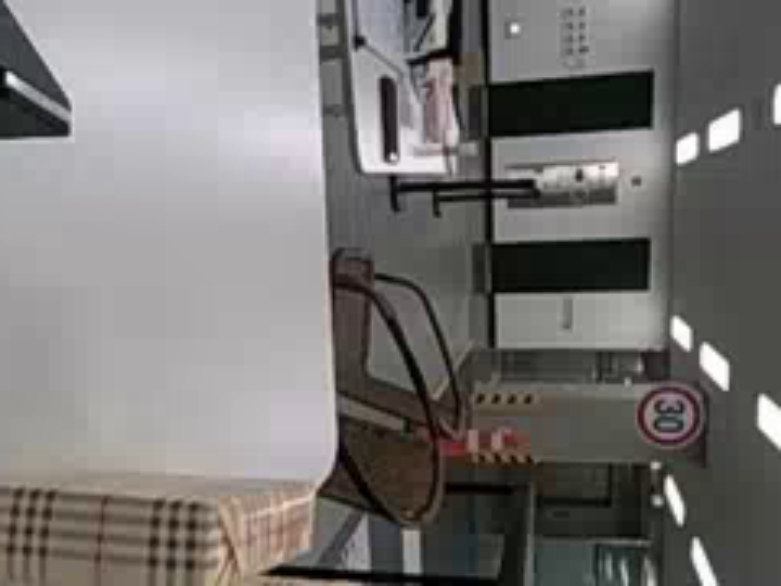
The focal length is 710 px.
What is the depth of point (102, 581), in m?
0.218
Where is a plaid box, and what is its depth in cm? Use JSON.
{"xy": [164, 535], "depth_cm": 21.5}
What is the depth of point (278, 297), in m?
0.564
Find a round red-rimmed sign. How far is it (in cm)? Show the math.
Location: (671, 405)
Edges: (639, 416), (704, 416)
Size in pixels = 704 - 639 = 65 px
Real size ≈ 42.2 cm
Distance = focal length * real size / size in pixels = 710 * 42.2 / 65 = 461.0 cm
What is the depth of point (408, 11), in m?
1.455
